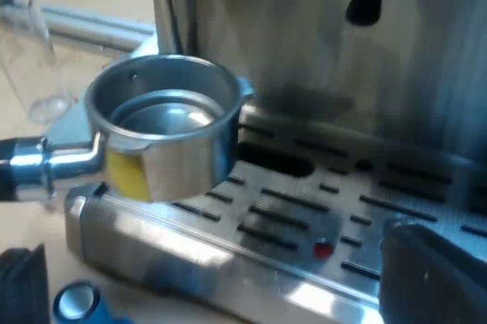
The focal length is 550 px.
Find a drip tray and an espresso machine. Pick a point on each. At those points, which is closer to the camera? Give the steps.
Drip tray: at (278, 248), depth ≈ 30.0 cm
Espresso machine: at (362, 71), depth ≈ 33.7 cm
Depths: 30.0 < 33.7
Closer: drip tray
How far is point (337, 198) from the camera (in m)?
0.319
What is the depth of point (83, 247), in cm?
36.8
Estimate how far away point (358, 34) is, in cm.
32.4
